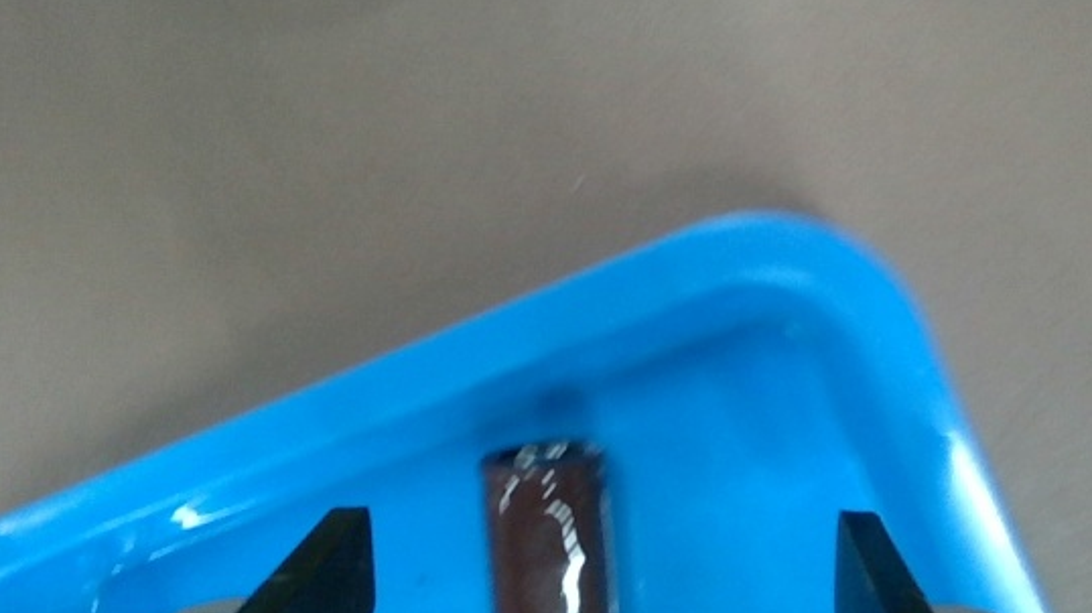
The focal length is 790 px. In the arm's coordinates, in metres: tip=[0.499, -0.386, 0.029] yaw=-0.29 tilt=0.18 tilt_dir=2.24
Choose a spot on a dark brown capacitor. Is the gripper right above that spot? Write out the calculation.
Dark brown capacitor: at (547, 502)
Spot straight below the gripper: (631, 507)
Gap right in the picture: about -0.015 m
Gap up in the picture: about 0.007 m
Picture right, in the arm's axes = (cos(yaw), sin(yaw)) = (cos(-0.29), sin(-0.29)) = (0.958, -0.286)
Picture up, in the arm's axes = (-sin(yaw), cos(yaw)) = (0.286, 0.958)
Move = gap right * picture right + gap up * picture up = -0.015 * (0.958, -0.286) + 0.007 * (0.286, 0.958) = (-0.012, 0.011) m
Target = tip + move = (0.499, -0.386) + (-0.012, 0.011) = (0.487, -0.375) m
Length of the move = sqrt((-0.012)^2 + 0.011^2) = 0.016 m
Lined up (within 0.02 m)? 0.016 < 0.02, so yes
